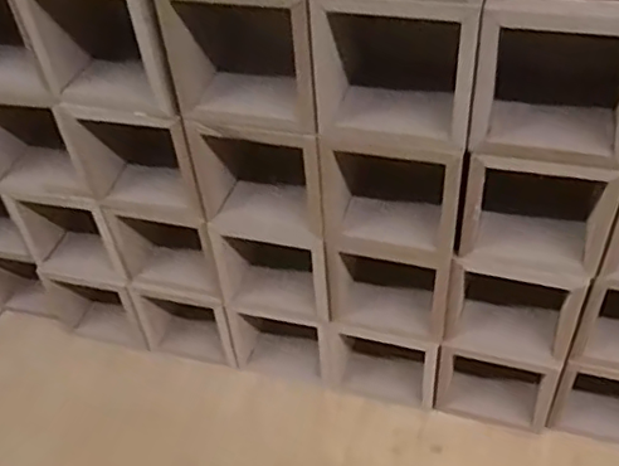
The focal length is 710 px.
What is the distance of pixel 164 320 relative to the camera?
44.7cm

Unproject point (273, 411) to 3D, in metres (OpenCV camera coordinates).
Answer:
(-0.021, 0.106, 0.416)

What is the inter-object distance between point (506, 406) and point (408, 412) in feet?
0.19

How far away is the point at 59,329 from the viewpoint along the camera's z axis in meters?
0.47

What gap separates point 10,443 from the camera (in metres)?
0.41

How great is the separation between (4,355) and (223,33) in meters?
0.27

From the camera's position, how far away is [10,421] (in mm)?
421

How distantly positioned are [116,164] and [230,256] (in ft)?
0.25

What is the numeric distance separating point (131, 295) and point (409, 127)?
211mm

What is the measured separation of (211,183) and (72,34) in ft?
0.29

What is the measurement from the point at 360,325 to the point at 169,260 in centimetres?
12.6

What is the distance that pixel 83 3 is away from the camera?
325 mm

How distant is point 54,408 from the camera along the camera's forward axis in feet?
1.40

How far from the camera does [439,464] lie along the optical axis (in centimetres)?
38.5

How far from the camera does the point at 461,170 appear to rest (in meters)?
0.29

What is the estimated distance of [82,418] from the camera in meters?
0.42

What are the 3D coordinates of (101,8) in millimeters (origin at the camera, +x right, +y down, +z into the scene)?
(-93, -99, 330)

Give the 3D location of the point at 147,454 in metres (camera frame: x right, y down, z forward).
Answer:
(-0.094, 0.128, 0.403)
